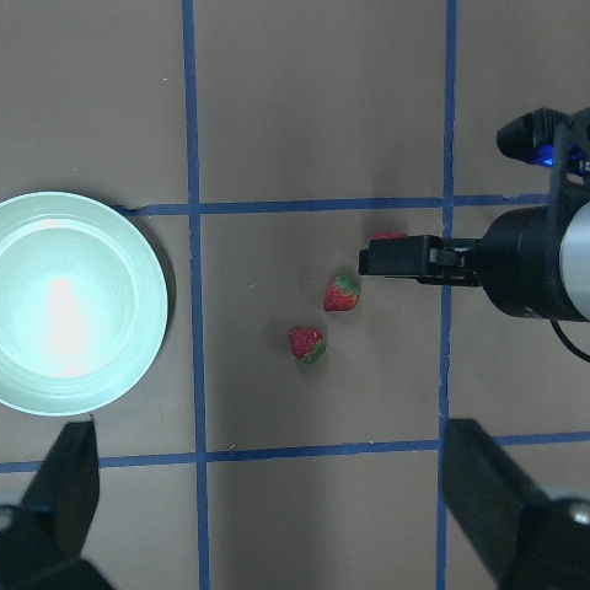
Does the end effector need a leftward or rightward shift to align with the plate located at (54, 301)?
Left.
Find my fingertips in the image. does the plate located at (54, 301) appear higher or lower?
Higher.
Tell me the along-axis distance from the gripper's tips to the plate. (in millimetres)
~354 mm.
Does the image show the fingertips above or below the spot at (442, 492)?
Above.
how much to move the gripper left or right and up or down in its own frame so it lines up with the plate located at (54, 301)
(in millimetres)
Left by 175 mm, then down by 43 mm.
